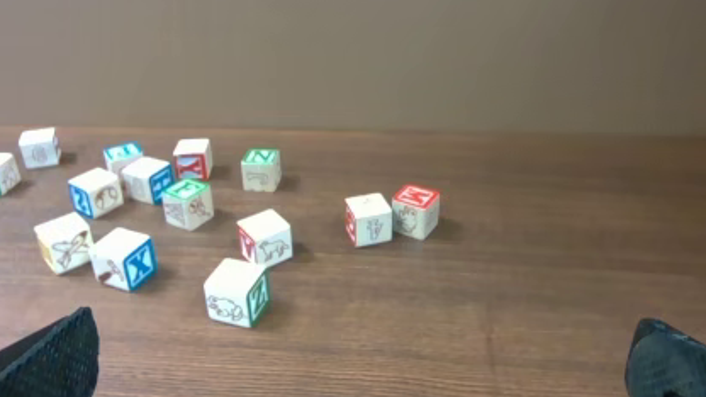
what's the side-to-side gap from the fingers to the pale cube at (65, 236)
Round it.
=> About 0.22 meters to the left.
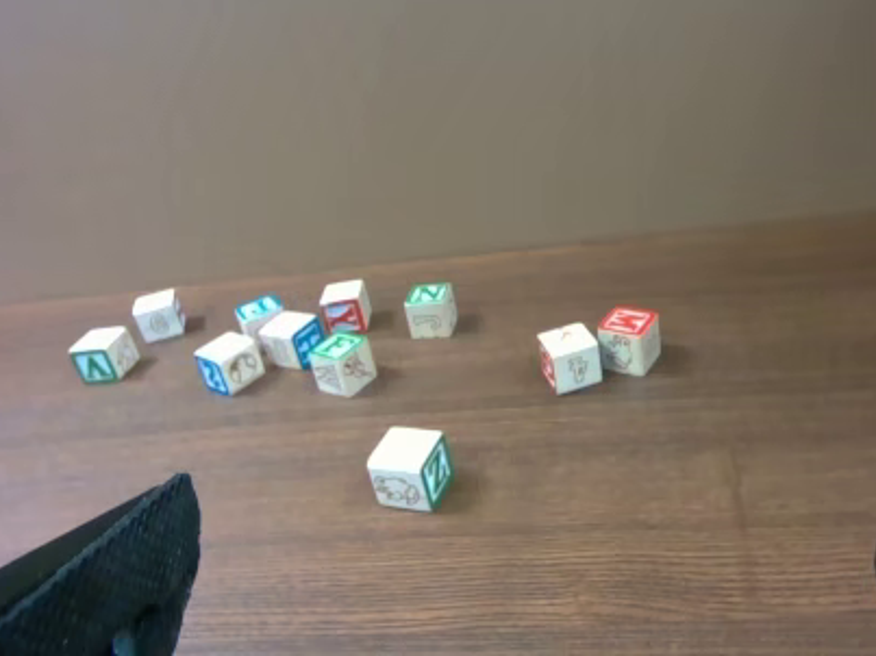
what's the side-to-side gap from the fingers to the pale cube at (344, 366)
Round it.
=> About 0.13 meters to the left.
